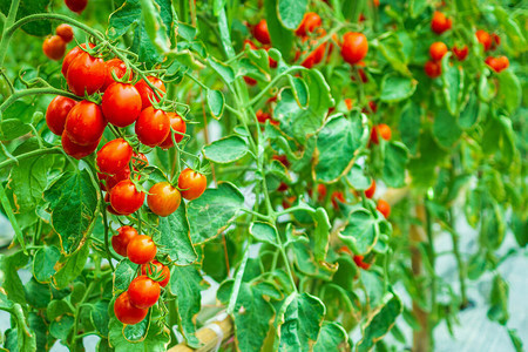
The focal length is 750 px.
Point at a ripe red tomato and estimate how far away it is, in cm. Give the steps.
Location: (85, 123)
Edges: (80, 144), (89, 101)
Span in pixels = sqrt((89 - 80)^2 + (144 - 101)^2) = 44 px
Real span: about 3.4 cm
Depth = focal length * real span / span in pixels = 750 * 3.4 / 44 = 58.0 cm
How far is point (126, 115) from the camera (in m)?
0.573
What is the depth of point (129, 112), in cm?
57.2
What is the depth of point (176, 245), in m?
0.661
